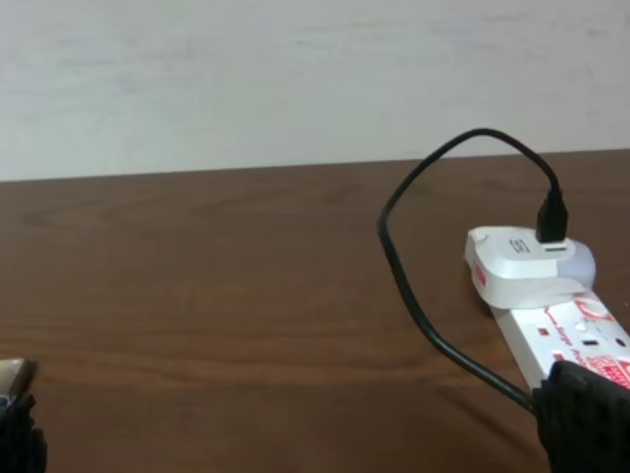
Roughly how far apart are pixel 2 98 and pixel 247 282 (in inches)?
15.89

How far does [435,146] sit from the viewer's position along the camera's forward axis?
0.611m

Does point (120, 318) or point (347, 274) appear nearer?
point (120, 318)

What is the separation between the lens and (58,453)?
0.275 m

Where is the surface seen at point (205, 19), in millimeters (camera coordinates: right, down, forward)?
(-117, -230, 532)

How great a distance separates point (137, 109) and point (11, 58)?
0.150 m

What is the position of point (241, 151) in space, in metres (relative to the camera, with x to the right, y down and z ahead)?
(-0.090, -0.102, 0.608)

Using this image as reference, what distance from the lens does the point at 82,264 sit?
1.453 feet

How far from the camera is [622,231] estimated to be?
0.459m

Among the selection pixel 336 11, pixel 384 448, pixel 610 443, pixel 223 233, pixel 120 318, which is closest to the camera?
pixel 610 443

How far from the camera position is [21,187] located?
1.944 feet

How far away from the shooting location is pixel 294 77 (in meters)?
0.565

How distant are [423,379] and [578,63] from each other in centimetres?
42.5

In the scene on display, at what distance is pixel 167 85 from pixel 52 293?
0.276 meters

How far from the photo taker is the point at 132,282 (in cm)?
41.8

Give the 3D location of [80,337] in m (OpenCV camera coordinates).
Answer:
(-0.172, 0.074, 0.359)

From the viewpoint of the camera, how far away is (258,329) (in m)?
0.363

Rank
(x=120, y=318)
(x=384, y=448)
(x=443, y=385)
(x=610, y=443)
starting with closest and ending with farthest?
(x=610, y=443), (x=384, y=448), (x=443, y=385), (x=120, y=318)

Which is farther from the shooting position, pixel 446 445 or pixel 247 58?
pixel 247 58

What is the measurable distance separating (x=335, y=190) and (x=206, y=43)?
0.698 ft

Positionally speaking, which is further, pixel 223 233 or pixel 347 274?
pixel 223 233

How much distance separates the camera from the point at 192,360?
0.338 meters

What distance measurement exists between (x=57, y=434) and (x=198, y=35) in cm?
42.1
